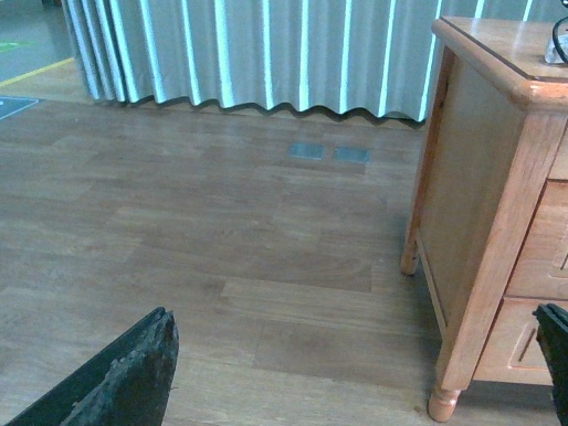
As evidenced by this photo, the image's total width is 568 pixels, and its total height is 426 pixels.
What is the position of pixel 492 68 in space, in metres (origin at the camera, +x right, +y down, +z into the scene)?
(0.210, -0.145, 0.438)

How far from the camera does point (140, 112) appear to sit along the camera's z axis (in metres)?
2.124

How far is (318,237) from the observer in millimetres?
1141

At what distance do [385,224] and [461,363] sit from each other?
645 millimetres

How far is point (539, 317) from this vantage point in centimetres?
9.5

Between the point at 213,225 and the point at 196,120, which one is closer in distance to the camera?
the point at 213,225

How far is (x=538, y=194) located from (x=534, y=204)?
0.012m

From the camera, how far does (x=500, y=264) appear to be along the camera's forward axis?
481 mm

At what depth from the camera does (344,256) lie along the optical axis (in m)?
1.063

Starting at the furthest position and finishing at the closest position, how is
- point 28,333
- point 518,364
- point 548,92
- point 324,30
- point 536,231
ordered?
point 324,30
point 28,333
point 518,364
point 536,231
point 548,92

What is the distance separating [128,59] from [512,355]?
1984 mm

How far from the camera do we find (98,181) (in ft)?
4.741

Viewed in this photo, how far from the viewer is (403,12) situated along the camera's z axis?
5.899ft

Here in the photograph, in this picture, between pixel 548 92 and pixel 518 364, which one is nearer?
pixel 548 92

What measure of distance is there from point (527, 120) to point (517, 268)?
180mm

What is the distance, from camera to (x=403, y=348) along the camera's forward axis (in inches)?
31.32

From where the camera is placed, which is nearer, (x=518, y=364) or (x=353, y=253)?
(x=518, y=364)

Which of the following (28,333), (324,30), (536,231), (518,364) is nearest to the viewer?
(536,231)

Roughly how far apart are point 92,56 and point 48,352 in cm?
165.0

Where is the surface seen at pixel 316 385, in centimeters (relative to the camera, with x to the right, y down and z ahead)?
(5.5, 29.1, 72.5)

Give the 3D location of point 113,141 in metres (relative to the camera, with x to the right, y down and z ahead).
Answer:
(-0.662, -0.275, 1.765)

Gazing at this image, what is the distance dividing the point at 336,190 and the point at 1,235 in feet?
3.027

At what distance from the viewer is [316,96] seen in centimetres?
202.8
